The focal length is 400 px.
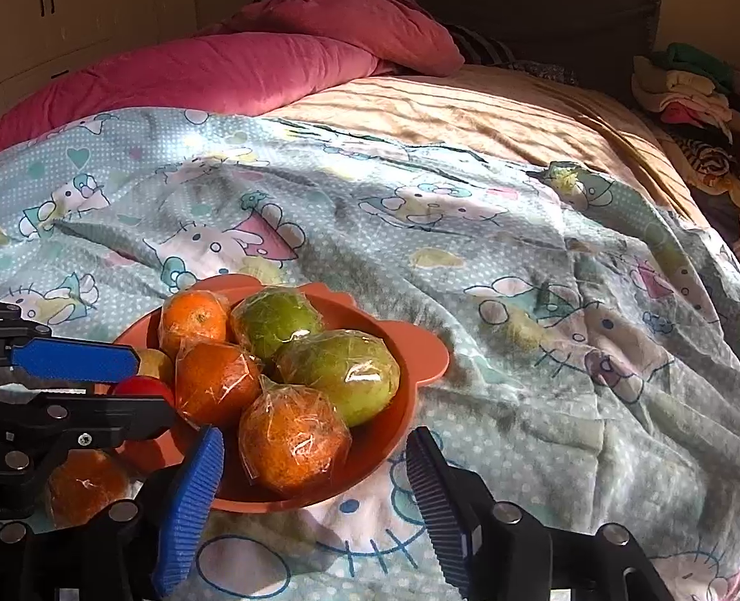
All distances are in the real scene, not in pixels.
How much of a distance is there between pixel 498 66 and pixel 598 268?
1469mm

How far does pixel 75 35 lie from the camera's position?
1.409 m

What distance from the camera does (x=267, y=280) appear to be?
24.4 centimetres

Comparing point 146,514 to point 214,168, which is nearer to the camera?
point 146,514

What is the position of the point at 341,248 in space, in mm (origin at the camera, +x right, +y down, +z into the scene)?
(-17, -33, 245)

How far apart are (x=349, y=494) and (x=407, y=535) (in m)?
0.028

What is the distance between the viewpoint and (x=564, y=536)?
0.216 ft

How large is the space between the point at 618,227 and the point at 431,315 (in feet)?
0.872

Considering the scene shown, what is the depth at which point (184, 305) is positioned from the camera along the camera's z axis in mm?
187

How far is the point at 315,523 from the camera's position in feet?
0.427

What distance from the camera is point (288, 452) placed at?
0.117m

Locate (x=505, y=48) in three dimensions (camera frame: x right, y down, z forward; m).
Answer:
(0.589, -1.038, 1.322)

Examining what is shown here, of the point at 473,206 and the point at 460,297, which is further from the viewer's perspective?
the point at 473,206

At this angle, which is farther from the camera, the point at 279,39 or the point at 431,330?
the point at 279,39

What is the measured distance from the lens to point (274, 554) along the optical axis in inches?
4.80

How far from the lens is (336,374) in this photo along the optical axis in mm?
148

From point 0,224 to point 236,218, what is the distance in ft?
0.885
